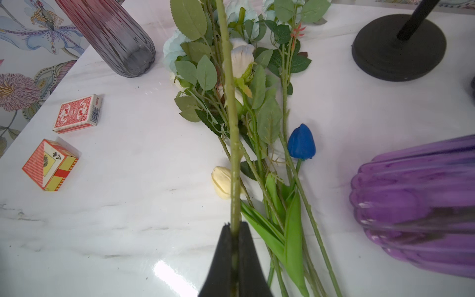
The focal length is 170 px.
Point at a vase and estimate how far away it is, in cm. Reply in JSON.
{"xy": [114, 34], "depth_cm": 30.1}
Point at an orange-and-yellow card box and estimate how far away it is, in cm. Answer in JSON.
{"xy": [48, 166], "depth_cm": 31.6}
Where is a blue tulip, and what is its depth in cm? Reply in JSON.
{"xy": [300, 145], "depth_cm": 21.1}
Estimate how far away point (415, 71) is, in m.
0.231
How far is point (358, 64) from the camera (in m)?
0.262
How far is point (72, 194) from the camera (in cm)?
30.7
